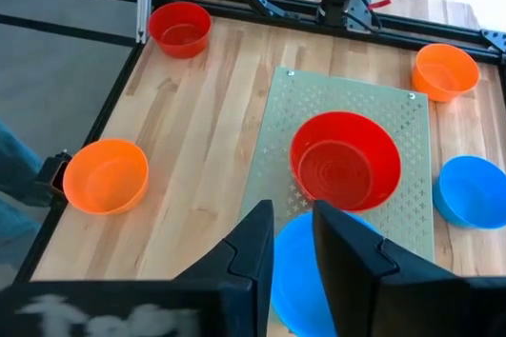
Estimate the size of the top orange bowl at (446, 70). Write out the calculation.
True size ≈ 11.5 cm
Opposite edges: (415, 65), (476, 82)
Size in pixels = √((476 − 415)² + (82 − 65)²) = 63 px
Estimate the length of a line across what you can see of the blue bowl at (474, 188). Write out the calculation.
True size ≈ 11.3 cm
Opposite edges: (475, 157), (475, 227)
Size in pixels = 227 − 157 = 70 px
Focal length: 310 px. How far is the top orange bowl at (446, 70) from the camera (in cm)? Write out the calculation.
Distance = focal length × true size ÷ size in pixels = 310 × 11.5 ÷ 63 = 56.6 cm
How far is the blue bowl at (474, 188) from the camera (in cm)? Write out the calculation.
Distance = focal length × true size ÷ size in pixels = 310 × 11.3 ÷ 70 = 50.0 cm
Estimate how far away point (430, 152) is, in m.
0.547
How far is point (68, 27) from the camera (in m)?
1.713
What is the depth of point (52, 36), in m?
1.677
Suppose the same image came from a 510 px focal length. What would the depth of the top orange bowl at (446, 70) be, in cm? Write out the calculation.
Distance = focal length × true size ÷ size in pixels = 510 × 11.5 ÷ 63 = 93.1 cm
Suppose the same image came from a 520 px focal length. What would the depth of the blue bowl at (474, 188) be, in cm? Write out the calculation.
Distance = focal length × true size ÷ size in pixels = 520 × 11.3 ÷ 70 = 83.9 cm
